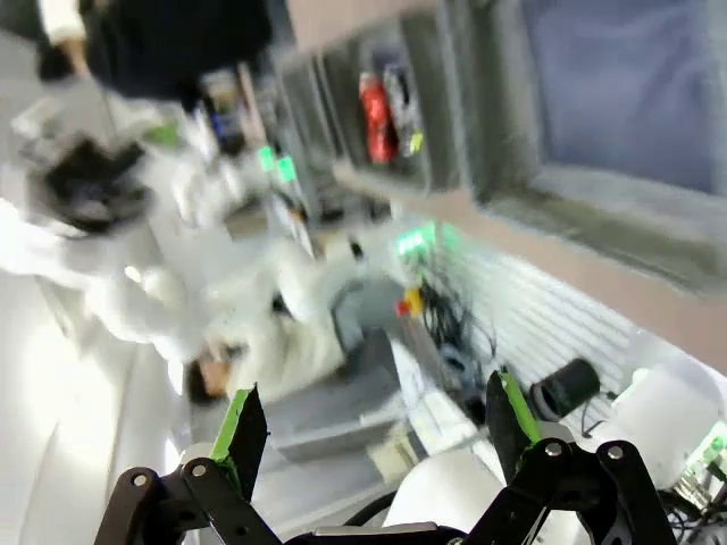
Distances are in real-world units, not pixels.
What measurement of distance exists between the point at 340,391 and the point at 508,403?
4.173 meters

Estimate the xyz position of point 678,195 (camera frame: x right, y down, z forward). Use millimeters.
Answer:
(234, -64, 237)

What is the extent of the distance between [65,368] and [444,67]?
2.649 meters

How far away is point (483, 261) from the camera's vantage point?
84.6 centimetres

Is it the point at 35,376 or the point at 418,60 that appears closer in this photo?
the point at 418,60

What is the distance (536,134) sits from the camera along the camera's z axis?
1.178ft

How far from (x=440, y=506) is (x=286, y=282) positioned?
70.4 centimetres

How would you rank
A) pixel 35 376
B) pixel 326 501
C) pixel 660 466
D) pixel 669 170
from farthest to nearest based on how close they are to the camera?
pixel 326 501 > pixel 35 376 > pixel 660 466 > pixel 669 170

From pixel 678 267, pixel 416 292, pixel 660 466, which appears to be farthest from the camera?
pixel 416 292

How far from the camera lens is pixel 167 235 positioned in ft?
15.130

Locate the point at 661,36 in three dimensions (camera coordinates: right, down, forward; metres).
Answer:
(0.205, -0.168, 0.190)

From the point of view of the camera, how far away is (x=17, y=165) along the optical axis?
1.109 feet

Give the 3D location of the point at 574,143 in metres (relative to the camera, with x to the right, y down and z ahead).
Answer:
(0.190, -0.124, 0.322)

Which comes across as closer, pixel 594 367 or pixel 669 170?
pixel 669 170

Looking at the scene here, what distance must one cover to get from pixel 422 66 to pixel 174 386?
4.204 meters

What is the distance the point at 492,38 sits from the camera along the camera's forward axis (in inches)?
13.26

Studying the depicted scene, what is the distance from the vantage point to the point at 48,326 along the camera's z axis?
6.710 feet

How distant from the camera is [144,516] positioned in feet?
0.249

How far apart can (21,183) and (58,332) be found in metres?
2.423

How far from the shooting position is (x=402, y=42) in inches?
15.50

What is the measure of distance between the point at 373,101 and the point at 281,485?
345.4 centimetres

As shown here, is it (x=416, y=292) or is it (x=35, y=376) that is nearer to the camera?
(x=416, y=292)

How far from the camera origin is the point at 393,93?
51.7 cm
